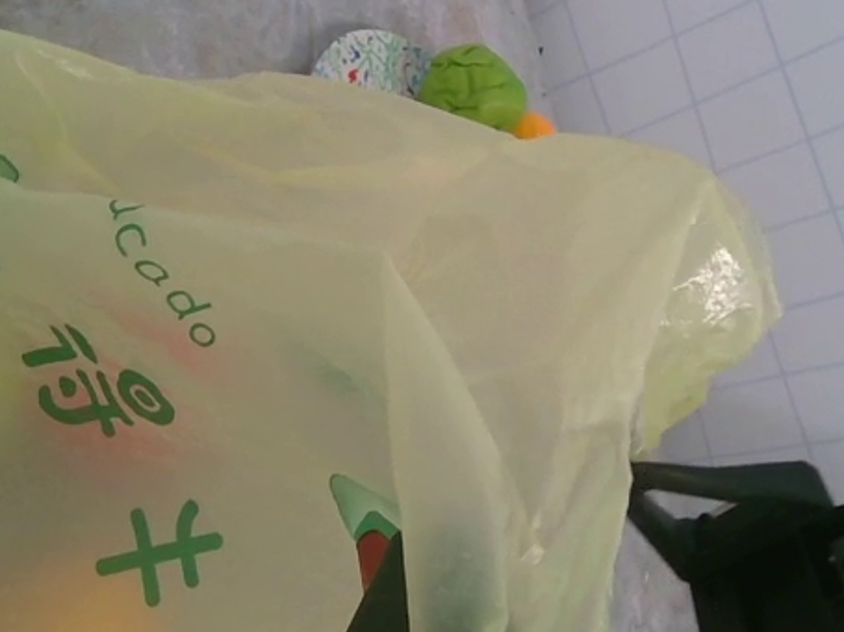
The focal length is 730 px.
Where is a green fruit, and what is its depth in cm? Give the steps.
Position in the image: (472, 82)
Endpoints: (431, 67), (526, 99)
Size in pixels = sqrt((526 - 431)**2 + (99 - 67)**2) = 100 px
Actual size ~ 6.6 cm
Distance = focal length * actual size / size in pixels = 730 * 6.6 / 100 = 48.2 cm
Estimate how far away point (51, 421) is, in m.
0.223
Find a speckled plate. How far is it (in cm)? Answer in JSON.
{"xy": [370, 58], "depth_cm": 46.4}
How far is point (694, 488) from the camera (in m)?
0.239
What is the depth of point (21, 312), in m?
0.211
